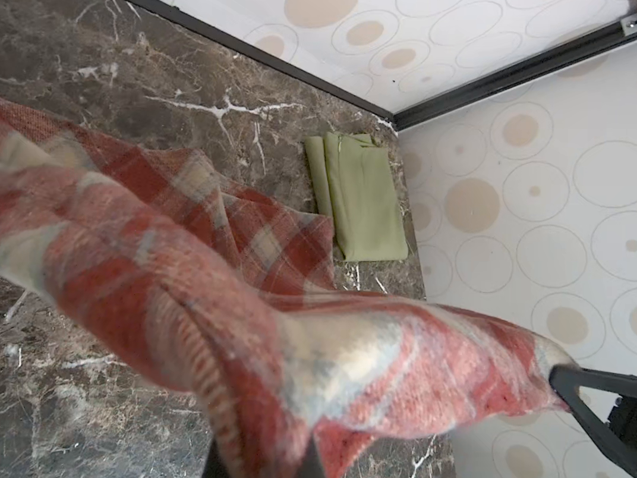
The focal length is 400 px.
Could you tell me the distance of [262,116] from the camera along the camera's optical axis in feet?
1.778

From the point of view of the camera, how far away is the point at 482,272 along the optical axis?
33.69 inches

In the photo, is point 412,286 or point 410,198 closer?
point 412,286

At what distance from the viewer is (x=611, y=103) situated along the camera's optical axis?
727 mm

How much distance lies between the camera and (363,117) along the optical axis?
771 millimetres

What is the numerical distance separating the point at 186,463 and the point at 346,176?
1.381 feet

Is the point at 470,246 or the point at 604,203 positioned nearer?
the point at 604,203

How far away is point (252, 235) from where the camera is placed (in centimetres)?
45.3

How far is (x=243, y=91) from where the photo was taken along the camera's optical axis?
0.518 metres

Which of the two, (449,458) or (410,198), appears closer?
(449,458)

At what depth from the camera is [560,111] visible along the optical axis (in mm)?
770

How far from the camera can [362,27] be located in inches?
23.75

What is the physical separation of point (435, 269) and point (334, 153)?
40.8 centimetres

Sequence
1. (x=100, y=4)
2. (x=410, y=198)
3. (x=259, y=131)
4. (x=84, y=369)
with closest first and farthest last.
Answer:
1. (x=84, y=369)
2. (x=100, y=4)
3. (x=259, y=131)
4. (x=410, y=198)

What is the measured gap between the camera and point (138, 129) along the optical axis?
1.266ft

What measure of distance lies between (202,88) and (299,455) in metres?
0.457

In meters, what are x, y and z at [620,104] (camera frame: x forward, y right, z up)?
(0.721, 0.488, 0.212)

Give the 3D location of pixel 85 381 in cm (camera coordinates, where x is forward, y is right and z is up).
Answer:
(31.9, -19.5, -11.1)

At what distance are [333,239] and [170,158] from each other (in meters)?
0.274

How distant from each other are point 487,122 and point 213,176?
62.9 centimetres

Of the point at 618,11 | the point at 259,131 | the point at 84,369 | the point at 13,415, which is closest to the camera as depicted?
the point at 13,415

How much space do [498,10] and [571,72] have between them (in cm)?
22.7

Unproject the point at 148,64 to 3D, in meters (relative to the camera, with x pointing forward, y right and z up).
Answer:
(0.404, -0.188, 0.180)
